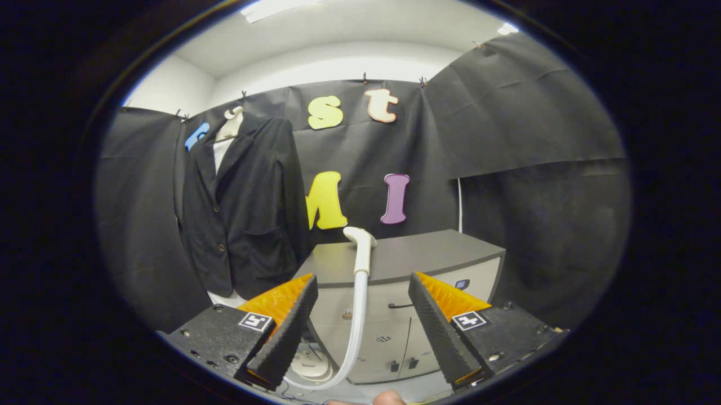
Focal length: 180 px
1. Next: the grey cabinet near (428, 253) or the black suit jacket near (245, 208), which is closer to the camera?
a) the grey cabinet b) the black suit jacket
b) the black suit jacket
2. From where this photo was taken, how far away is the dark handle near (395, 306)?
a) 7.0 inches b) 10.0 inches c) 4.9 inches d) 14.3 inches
d) 14.3 inches
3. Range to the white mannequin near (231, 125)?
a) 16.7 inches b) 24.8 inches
a) 16.7 inches
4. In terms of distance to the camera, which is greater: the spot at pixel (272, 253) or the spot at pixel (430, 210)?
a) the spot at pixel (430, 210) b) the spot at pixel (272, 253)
a) the spot at pixel (430, 210)
